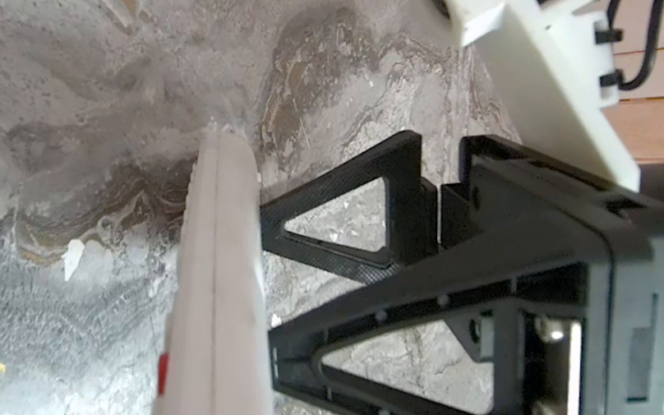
pixel (417,55) to pixel (596,371) straight line (centimeters) = 26.7
depth reading for pixel (112,140) (centimeters) = 18.3
z offset pixel (417,55) from pixel (502,388) (centimeters) = 22.0
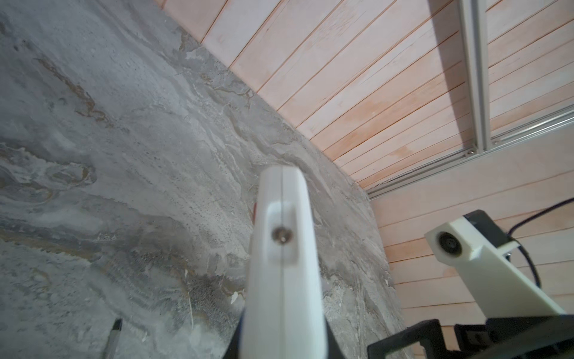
pixel (200,263) to pixel (393,163) straight line (centimeters) = 73.2
depth reading for pixel (200,263) (centimeters) = 21.4
